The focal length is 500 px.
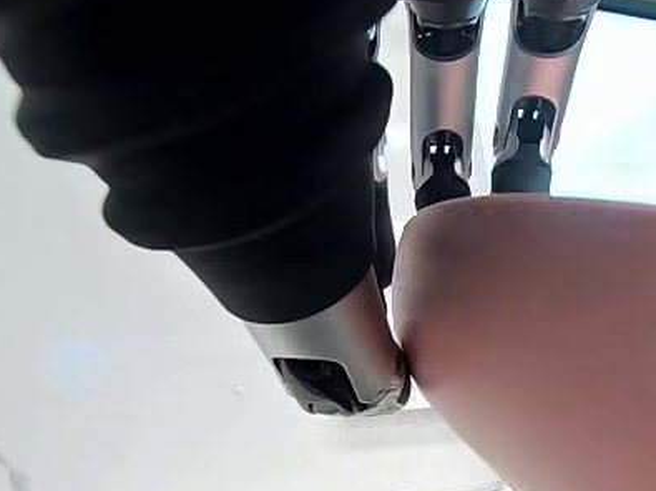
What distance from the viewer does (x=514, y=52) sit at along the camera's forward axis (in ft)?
0.443

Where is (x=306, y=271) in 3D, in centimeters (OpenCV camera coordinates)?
(-0.3, 0.4, 7.8)

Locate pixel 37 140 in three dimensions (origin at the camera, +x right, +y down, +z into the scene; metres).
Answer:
(-0.029, -0.010, 0.052)

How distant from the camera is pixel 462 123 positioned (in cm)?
14.0

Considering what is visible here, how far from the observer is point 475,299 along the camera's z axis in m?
0.093

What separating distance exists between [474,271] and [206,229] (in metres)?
0.055

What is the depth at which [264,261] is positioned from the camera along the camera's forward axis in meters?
0.069

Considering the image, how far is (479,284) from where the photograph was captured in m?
0.091

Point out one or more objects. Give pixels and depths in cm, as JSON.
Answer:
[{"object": "pink cup", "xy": [631, 430], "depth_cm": 5.7}]

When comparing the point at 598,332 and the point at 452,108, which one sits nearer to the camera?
the point at 598,332

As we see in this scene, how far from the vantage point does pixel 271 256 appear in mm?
70

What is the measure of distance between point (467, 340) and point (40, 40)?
0.081 metres

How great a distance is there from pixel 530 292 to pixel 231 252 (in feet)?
0.155

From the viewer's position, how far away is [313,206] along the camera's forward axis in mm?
70

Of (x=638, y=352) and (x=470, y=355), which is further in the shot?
(x=470, y=355)

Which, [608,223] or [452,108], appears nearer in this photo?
[608,223]

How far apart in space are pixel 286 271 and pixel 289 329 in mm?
16

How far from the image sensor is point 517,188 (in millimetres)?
133
